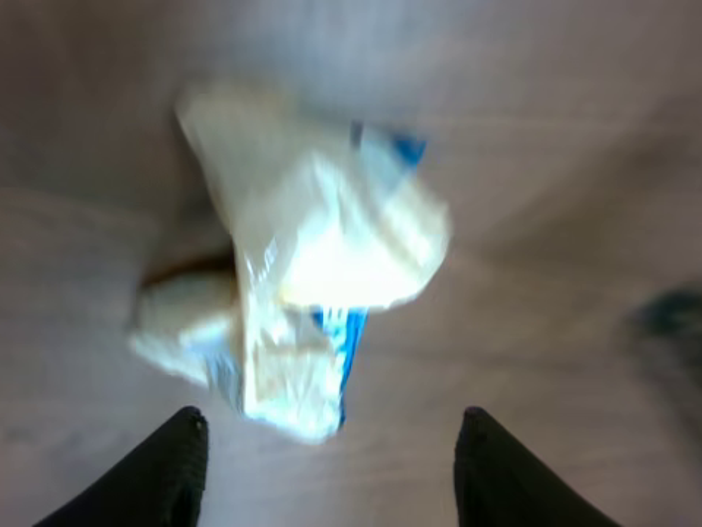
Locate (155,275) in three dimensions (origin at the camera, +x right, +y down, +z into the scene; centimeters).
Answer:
(-11.6, 0.7, 27.5)

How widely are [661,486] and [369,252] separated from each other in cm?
44.3

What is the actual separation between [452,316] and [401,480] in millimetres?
155

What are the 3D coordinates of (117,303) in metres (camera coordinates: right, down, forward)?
(-0.140, 0.024, 0.277)

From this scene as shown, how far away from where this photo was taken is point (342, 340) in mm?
271

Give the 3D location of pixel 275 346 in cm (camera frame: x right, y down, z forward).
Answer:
(-3.8, 4.1, 23.6)

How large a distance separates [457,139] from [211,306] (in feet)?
0.55

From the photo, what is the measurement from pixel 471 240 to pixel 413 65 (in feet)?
0.38

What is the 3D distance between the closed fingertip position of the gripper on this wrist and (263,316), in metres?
0.13

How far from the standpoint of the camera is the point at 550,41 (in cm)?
27.1

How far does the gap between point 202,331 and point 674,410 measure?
418mm

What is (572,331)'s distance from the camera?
0.36m

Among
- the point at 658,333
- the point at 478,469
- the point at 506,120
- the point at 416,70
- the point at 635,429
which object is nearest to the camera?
the point at 478,469

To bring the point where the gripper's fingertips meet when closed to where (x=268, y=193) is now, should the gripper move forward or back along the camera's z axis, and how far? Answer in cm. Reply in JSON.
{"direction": "forward", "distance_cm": 10.5}

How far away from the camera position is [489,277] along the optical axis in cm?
32.8

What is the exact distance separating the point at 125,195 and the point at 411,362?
0.716 ft

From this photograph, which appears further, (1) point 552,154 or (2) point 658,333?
(2) point 658,333

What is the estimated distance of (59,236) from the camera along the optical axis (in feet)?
0.83

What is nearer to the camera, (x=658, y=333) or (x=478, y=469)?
(x=478, y=469)

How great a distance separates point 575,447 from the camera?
1.384 feet

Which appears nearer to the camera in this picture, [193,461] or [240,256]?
[193,461]

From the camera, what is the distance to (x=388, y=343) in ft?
1.09

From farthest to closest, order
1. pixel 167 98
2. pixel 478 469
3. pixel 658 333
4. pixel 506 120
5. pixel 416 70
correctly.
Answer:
pixel 658 333, pixel 506 120, pixel 416 70, pixel 167 98, pixel 478 469

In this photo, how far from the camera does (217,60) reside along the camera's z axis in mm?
237

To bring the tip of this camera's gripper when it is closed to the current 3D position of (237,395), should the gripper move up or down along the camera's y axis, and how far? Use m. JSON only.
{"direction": "down", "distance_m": 0.032}

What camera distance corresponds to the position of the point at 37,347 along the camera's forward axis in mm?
276

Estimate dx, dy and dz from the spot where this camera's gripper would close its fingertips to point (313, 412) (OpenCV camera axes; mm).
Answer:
(-14, 47, 164)
